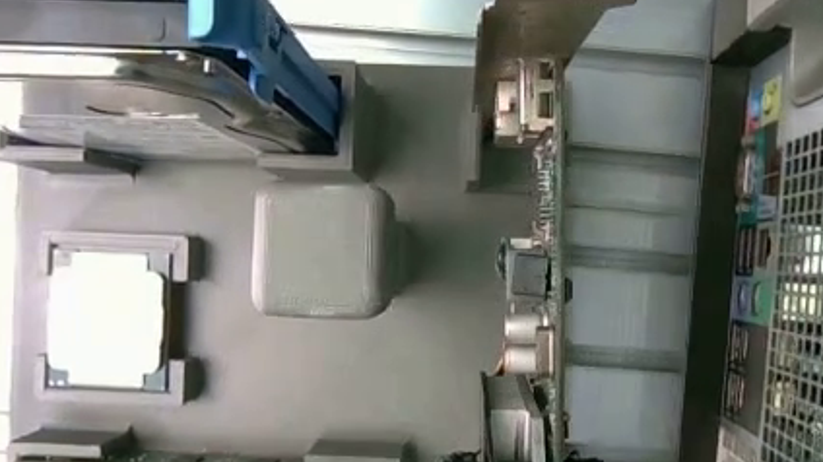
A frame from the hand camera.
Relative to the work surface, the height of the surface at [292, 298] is 14 centimetres.
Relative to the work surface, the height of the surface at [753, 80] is 2 centimetres.
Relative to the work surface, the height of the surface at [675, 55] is 0 centimetres.
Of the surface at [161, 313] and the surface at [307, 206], the surface at [307, 206] is higher.
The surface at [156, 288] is 2 centimetres above the work surface.
